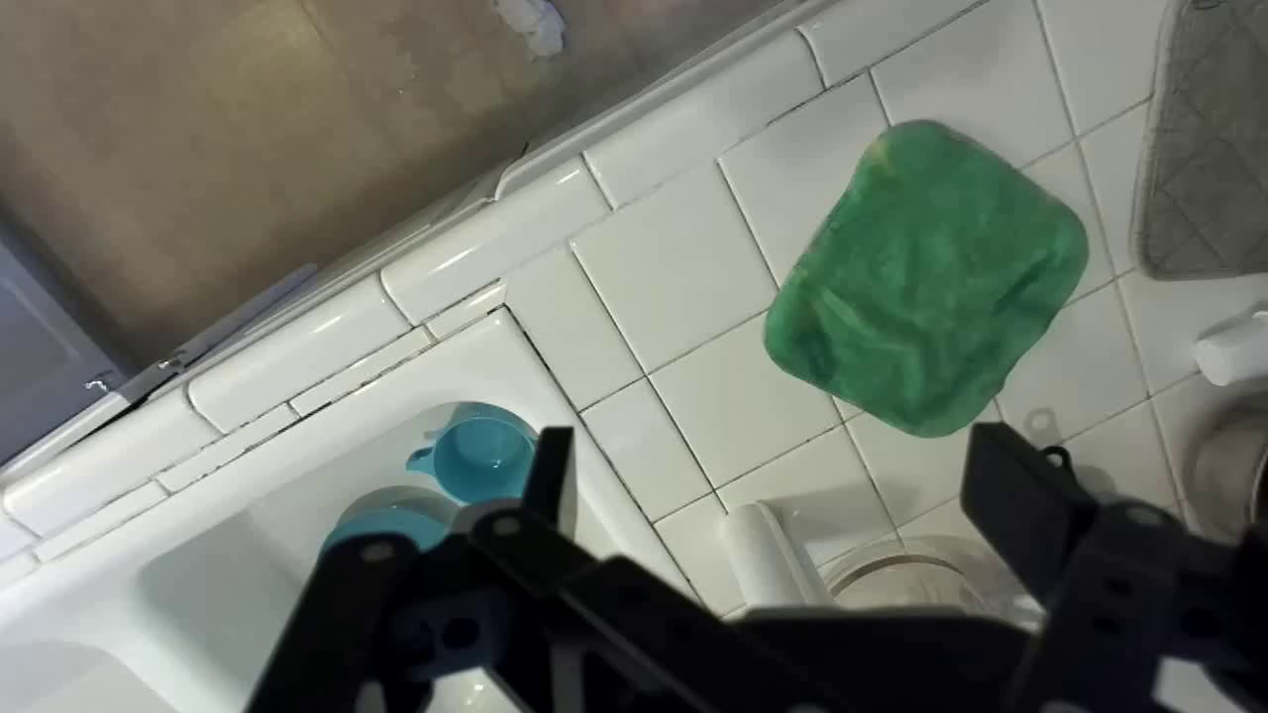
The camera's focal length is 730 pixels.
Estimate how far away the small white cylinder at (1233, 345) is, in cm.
55.1
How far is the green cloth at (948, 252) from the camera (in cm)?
49.4
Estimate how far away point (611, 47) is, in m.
1.353
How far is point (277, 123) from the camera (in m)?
1.348
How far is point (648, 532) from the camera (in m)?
0.565
